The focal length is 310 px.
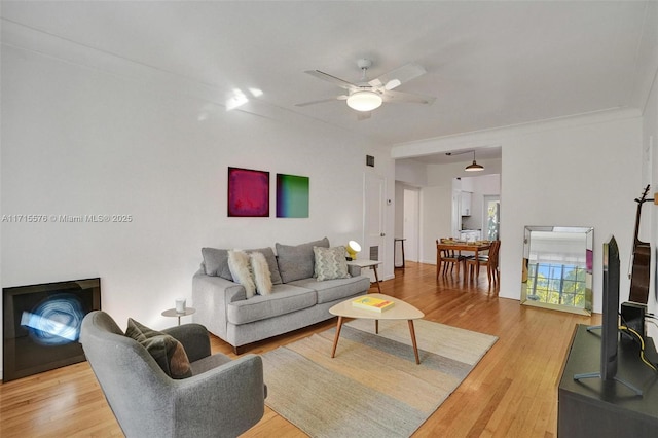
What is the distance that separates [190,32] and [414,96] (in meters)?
1.97

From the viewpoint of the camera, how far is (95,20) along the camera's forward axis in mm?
2414

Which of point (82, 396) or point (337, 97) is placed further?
point (337, 97)

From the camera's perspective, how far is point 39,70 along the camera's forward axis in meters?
2.63

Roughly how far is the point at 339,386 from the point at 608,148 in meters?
4.83

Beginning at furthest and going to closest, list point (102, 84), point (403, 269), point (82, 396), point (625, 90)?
1. point (403, 269)
2. point (625, 90)
3. point (102, 84)
4. point (82, 396)

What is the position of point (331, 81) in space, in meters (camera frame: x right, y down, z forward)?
(0.02, -1.11, 2.54)

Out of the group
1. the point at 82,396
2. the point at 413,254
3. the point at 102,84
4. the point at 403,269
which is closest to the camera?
the point at 82,396

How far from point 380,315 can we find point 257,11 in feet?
8.60

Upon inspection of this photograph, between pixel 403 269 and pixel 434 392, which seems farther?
pixel 403 269

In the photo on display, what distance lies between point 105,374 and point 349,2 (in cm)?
255

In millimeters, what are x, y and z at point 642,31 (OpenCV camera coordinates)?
(2434, -1459, 2441)

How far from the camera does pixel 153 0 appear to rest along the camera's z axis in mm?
2164

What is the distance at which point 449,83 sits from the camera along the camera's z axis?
11.4 feet

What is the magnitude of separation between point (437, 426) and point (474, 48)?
116 inches

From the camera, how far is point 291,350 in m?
3.10

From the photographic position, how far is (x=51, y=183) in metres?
2.70

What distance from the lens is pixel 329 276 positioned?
417 centimetres

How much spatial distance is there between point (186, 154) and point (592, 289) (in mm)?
5654

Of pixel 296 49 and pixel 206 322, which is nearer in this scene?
pixel 296 49

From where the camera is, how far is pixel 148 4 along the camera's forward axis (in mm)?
2209

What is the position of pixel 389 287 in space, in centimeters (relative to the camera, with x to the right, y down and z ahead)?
(112, 127, 586)

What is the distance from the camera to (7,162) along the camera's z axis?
2.50 m
